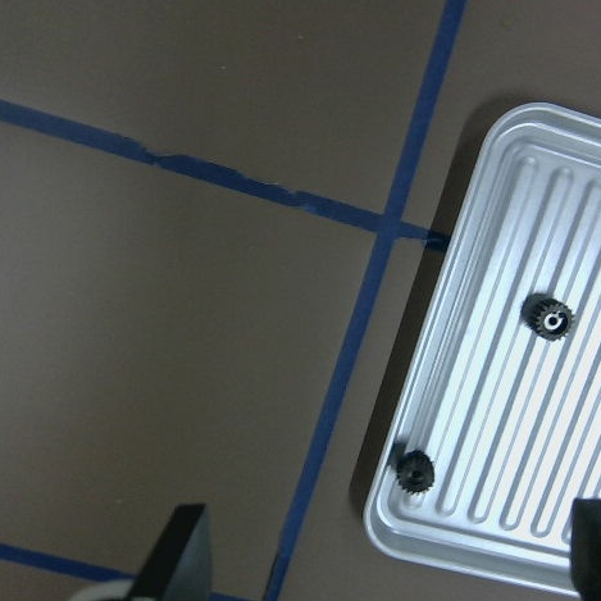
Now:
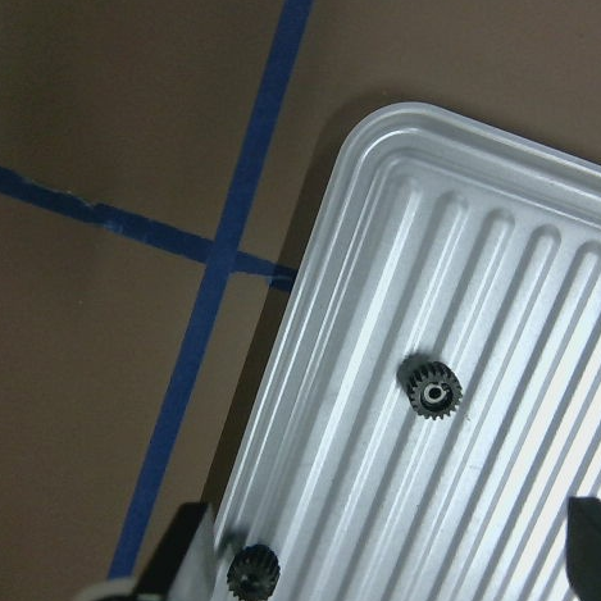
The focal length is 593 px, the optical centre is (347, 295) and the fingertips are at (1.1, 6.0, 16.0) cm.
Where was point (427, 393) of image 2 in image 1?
[547, 321]
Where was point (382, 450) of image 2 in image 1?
[511, 368]
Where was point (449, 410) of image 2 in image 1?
[564, 333]
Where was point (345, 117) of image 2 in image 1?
[482, 116]
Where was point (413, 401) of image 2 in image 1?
[537, 327]
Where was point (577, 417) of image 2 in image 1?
out of view
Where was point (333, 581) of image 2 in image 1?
[474, 475]
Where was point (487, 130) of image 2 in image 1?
[590, 120]
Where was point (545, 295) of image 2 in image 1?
out of view
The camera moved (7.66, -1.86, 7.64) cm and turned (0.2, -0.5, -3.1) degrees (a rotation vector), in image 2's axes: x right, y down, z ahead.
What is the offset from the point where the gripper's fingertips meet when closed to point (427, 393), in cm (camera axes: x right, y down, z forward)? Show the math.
Match in image 1: (547, 321)
Lens distortion: small
With the camera's turn undone = (547, 321) rotated by (-0.2, 0.5, 3.1) degrees = (551, 334)
Parallax in x = 551 - 427 = 124 px
Pixels from centre = 551 - 347 = 204 px
Depth = (focal length × move right - pixels from centre × move ahead) / parallax = (593 × 7.66 - 204 × 7.64) / 124 = (4542.38 - 1558.56) / 124 = 2983.82 / 124 = 24.1 cm
Right of the camera = (x - centre x) × depth / focal length = (427 - 347) × 24.1 / 593 = 3.3 cm
Down from the camera = (y - centre y) × depth / focal length = (393 - 295) × 24.1 / 593 = 4.0 cm
Offset = (right, down, depth) - fingertips = (3.3, 4.0, 24.1) - (1.1, 6.0, 16.0) = (2.2, -2.0, 8.1) cm
Between the fingers? no
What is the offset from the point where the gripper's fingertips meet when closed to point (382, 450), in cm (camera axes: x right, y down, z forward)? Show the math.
Match in image 1: (511, 368)
Lens distortion: small
With the camera's turn undone = (511, 368) rotated by (-0.2, 0.5, 3.1) degrees = (512, 379)
Parallax in x = 512 - 382 = 130 px
Pixels from centre = 512 - 347 = 165 px
Depth = (focal length × move right - pixels from centre × move ahead) / parallax = (593 × 7.66 - 165 × 7.64) / 130 = (4542.38 - 1260.6) / 130 = 3281.78 / 130 = 25.2 cm
Right of the camera = (x - centre x) × depth / focal length = (382 - 347) × 25.2 / 593 = 1.5 cm
Down from the camera = (y - centre y) × depth / focal length = (450 - 295) × 25.2 / 593 = 6.6 cm
Offset = (right, down, depth) - fingertips = (1.5, 6.6, 25.2) - (1.1, 6.0, 16.0) = (0.4, 0.6, 9.2) cm
Between the fingers? no
